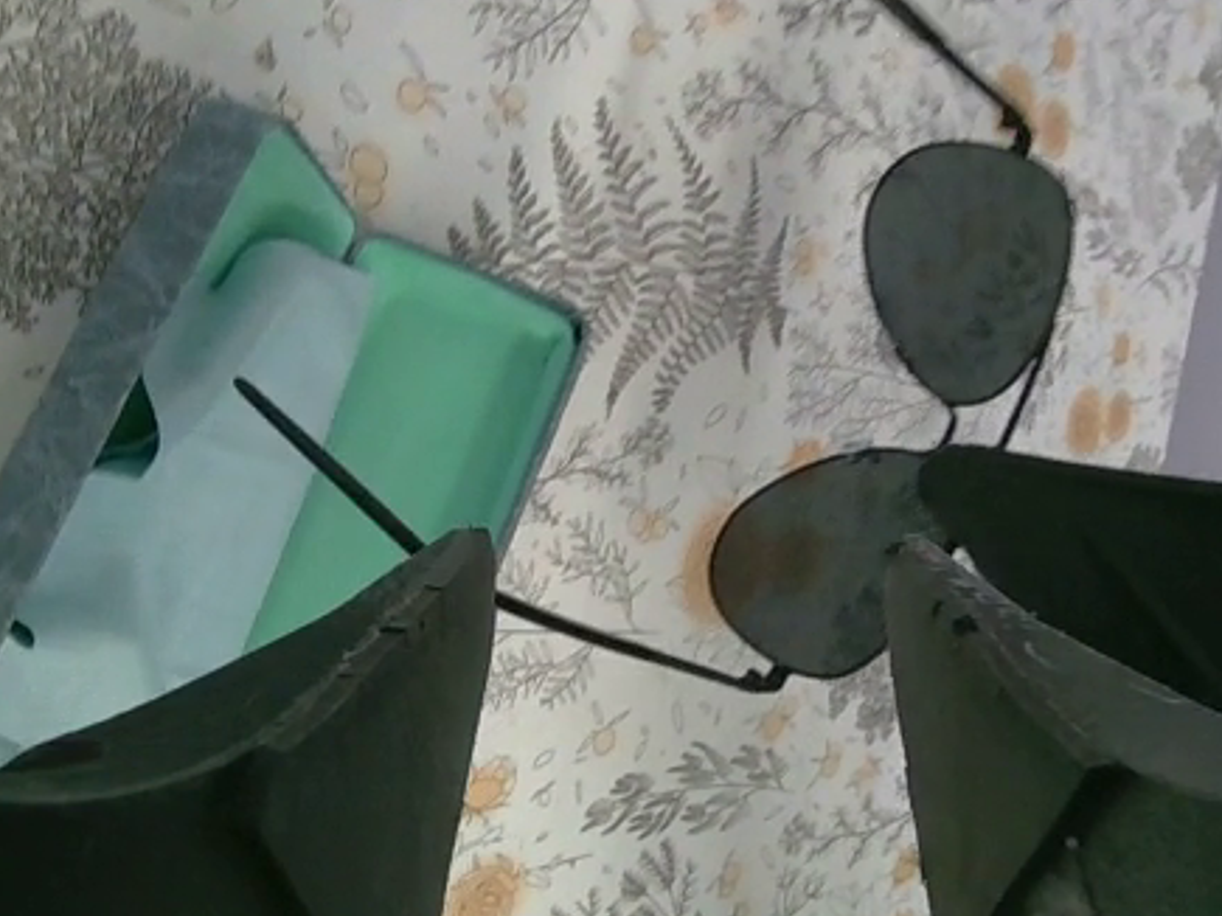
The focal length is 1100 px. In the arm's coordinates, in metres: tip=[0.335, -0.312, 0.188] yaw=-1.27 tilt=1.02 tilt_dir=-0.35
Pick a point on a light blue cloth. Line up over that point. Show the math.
Light blue cloth: at (141, 602)
Going straight down, the gripper lands at: (225, 438)
Offset right in the image ≈ -0.021 m
Offset up in the image ≈ -0.035 m
Image right, in the arm's axes = (cos(yaw), sin(yaw)) = (cos(-1.27), sin(-1.27)) = (0.296, -0.955)
Image up, in the arm's axes = (-sin(yaw), cos(yaw)) = (0.955, 0.296)
Move = offset right × image right + offset up × image up = -0.021 × (0.296, -0.955) + (-0.035) × (0.955, 0.296) = (-0.040, 0.010) m
Target = tip + move = (0.335, -0.312) + (-0.040, 0.010) = (0.295, -0.302) m
Length of the move = √((-0.040)² + 0.010²) = 0.041 m
Lined up to begin with (within 0.02 m)? 0.041 ≥ 0.02, so no
